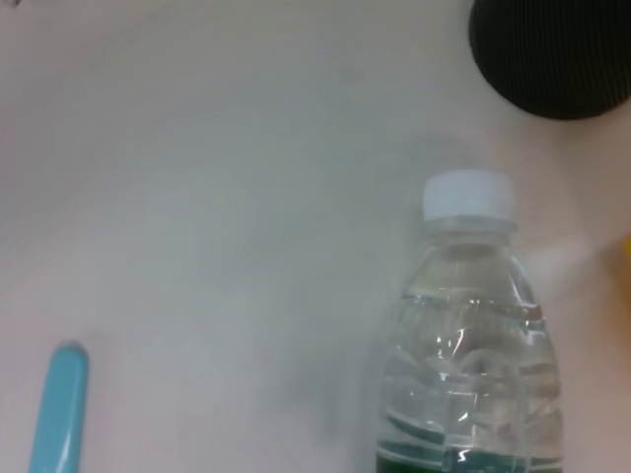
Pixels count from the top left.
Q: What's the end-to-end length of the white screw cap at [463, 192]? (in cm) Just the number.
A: 4
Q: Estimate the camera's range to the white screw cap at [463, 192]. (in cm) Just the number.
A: 24
